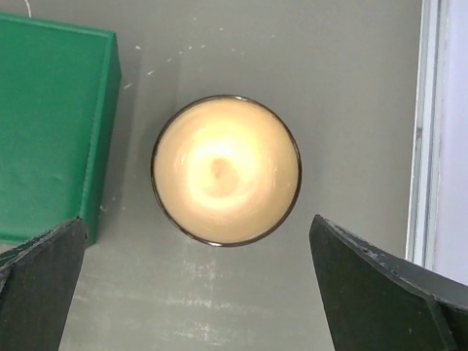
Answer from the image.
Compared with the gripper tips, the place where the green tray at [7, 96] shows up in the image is higher.
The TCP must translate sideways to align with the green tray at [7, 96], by 14cm left.
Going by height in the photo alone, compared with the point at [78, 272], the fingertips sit higher.
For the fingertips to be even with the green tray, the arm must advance 14cm.
